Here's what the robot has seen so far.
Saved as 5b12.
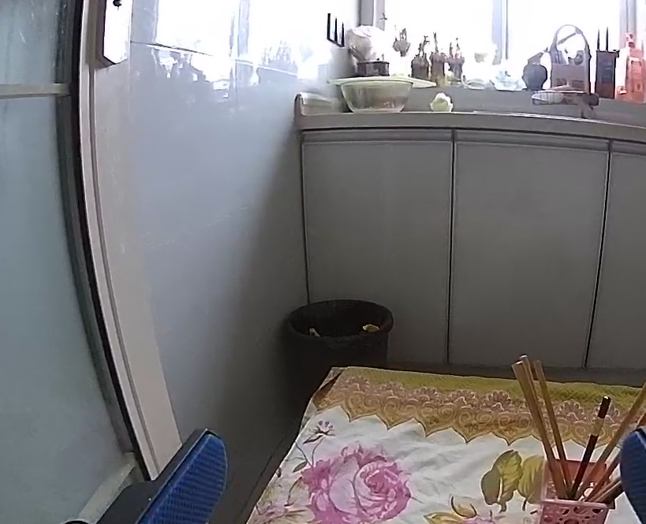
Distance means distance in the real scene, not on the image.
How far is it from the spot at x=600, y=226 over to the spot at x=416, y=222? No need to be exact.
About 0.49 m

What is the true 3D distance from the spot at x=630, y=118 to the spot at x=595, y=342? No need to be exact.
About 0.86 m

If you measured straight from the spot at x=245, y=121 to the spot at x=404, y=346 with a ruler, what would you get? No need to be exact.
About 0.77 m

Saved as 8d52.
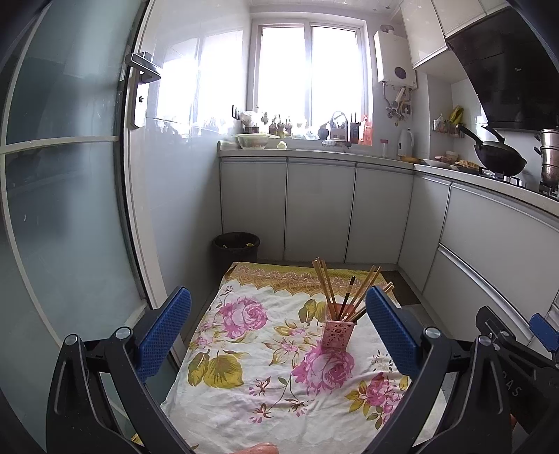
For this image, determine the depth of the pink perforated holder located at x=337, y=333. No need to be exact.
About 0.46 m

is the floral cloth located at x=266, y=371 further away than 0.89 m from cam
No

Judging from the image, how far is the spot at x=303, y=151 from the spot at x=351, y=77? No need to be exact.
About 1.13 m

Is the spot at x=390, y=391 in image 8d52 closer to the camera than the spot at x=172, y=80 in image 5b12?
Yes

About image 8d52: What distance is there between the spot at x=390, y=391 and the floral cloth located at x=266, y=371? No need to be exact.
About 0.29 m

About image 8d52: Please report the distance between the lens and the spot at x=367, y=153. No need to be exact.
About 1.62 m

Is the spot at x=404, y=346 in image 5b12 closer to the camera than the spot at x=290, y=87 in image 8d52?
Yes

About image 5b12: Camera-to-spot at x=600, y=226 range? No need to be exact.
About 1.11 m

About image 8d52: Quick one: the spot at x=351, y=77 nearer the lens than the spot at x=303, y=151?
No

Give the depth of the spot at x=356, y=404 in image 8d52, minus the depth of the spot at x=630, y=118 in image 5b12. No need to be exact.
-1.12 m

